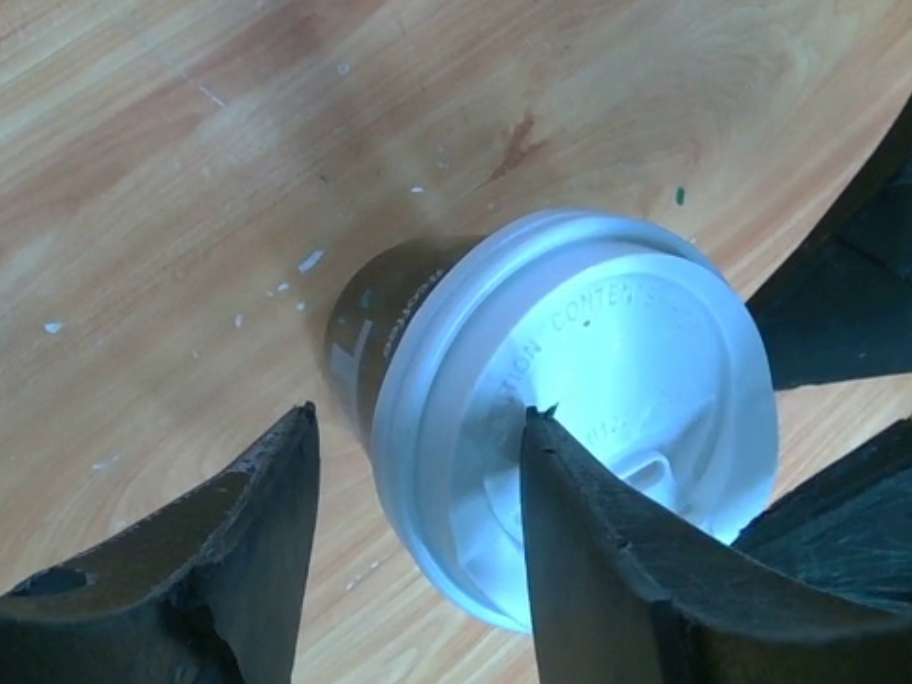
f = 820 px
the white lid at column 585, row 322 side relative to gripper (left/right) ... Right.
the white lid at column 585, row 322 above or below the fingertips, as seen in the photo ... Above.
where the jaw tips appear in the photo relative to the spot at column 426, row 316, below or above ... Below.
